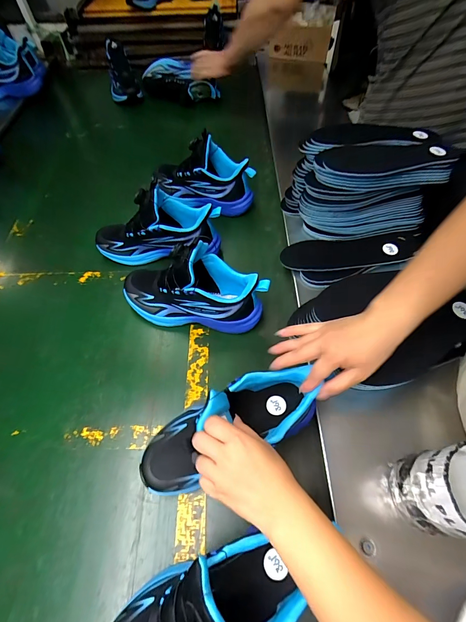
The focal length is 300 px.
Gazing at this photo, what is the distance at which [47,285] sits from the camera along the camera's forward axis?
0.591 metres

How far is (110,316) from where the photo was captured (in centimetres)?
54.4

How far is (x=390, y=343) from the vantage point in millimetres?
318

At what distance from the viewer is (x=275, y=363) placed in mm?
379

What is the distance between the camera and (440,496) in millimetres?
293

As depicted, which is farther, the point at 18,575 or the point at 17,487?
the point at 17,487

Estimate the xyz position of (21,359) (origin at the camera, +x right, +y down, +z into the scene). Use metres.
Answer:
(-0.357, 0.081, 0.511)

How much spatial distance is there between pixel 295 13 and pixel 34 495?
135.2 cm

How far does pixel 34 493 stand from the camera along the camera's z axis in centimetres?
40.0

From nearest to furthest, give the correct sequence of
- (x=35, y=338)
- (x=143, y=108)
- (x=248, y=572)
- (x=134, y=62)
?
(x=248, y=572) → (x=35, y=338) → (x=143, y=108) → (x=134, y=62)

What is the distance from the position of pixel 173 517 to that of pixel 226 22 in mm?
1577

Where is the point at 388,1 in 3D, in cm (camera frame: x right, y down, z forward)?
(32.3, -64.1, 62.8)

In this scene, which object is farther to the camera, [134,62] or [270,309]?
[134,62]

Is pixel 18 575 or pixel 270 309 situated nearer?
pixel 18 575

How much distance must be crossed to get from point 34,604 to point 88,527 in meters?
0.083

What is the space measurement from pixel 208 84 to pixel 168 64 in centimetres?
12.2

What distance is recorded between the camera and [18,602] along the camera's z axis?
343 millimetres

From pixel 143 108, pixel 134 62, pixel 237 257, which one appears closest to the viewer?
pixel 237 257

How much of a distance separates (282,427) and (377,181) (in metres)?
0.428

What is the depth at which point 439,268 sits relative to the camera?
11.84 inches

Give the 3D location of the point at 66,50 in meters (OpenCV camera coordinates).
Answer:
(-0.619, -0.966, 1.125)

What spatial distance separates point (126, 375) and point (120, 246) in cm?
24.8

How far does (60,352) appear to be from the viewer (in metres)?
0.515
